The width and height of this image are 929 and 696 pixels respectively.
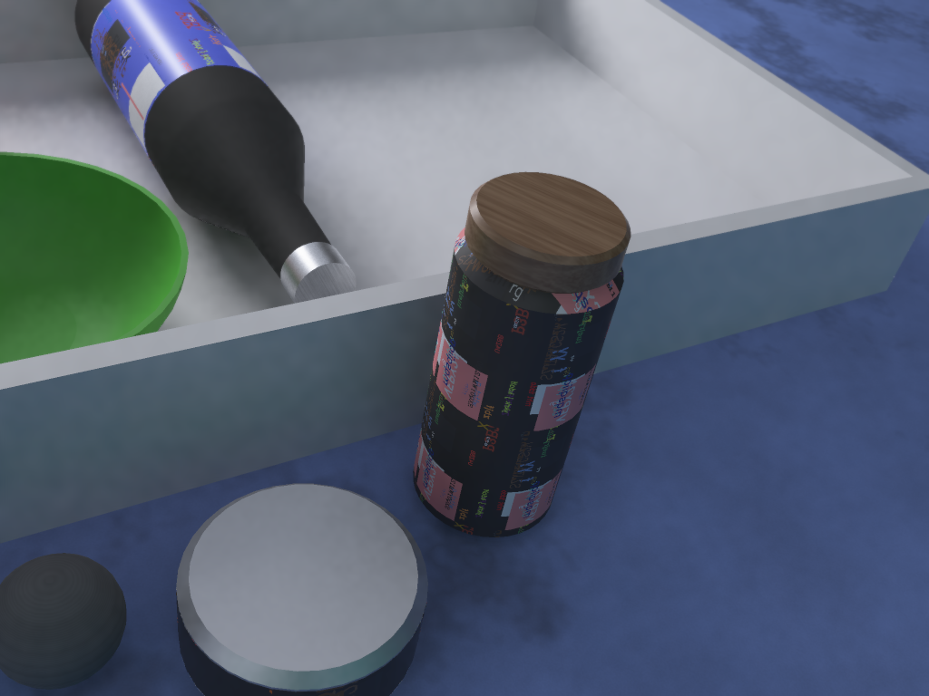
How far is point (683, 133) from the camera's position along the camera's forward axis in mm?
701

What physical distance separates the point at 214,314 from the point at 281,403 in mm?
106

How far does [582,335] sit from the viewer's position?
13.04 inches

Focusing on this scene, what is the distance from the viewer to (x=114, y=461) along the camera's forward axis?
0.365m

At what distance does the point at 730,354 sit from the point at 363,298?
229mm

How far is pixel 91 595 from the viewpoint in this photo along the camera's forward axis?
1.008 feet

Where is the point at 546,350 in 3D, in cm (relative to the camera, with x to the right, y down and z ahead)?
(2.8, 0.1, 33.0)

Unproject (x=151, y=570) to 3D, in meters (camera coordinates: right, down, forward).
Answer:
(-0.116, 0.083, 0.363)

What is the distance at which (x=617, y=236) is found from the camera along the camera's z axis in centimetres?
32.4

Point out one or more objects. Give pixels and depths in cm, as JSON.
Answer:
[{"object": "jar", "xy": [517, 349], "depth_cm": 33.0}, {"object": "can", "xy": [300, 596], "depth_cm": 32.4}]

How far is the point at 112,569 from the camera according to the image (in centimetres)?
36.1

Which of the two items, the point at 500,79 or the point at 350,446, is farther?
the point at 500,79

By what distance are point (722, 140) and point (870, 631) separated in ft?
1.238

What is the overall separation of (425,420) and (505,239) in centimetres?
10.0

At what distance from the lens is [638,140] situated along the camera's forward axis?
69.3 centimetres

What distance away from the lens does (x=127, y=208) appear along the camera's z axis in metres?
0.469

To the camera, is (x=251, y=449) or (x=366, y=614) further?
(x=251, y=449)

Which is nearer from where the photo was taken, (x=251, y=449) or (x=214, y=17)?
(x=251, y=449)
